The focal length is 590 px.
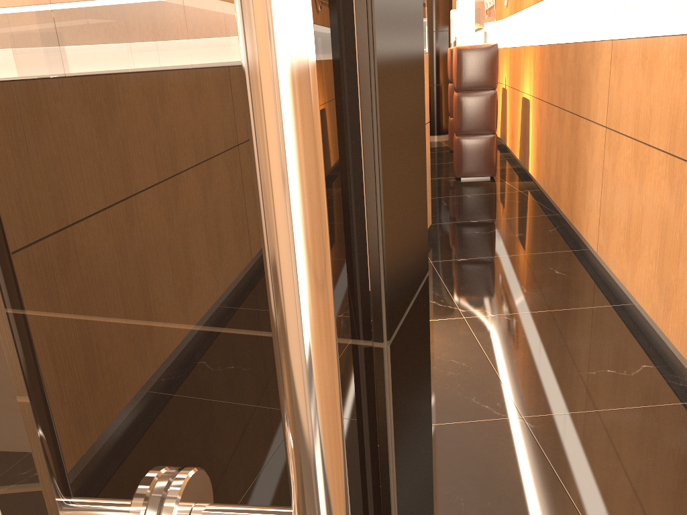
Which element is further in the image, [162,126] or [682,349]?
[682,349]

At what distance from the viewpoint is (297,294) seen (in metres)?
0.21

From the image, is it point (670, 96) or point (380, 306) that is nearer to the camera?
point (380, 306)

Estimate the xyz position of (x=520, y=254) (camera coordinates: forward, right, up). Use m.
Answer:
(4.37, 1.30, 0.02)

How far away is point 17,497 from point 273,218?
0.12 m

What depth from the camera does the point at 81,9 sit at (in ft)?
0.65

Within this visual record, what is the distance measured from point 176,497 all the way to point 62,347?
0.33 ft

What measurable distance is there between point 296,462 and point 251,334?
0.15 m

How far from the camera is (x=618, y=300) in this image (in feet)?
11.4

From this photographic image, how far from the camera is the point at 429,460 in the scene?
5.19ft

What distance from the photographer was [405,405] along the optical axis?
1.27 m

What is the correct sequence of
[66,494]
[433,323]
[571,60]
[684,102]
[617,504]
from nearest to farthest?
[66,494], [617,504], [684,102], [433,323], [571,60]

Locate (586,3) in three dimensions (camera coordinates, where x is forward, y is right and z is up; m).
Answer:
(4.14, 1.69, 1.77)

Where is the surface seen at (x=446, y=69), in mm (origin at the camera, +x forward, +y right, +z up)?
(9870, 1708, 3122)

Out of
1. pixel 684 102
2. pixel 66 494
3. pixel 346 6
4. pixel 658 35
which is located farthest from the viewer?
pixel 658 35

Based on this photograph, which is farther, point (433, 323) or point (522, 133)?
point (522, 133)

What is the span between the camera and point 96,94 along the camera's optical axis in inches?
8.1

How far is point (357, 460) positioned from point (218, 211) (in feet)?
2.07

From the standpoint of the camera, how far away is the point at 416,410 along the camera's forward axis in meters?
1.39

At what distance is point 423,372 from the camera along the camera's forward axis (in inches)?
57.3

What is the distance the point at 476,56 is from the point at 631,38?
11.3 feet

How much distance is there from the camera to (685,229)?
2574 mm

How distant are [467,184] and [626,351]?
4.06 m
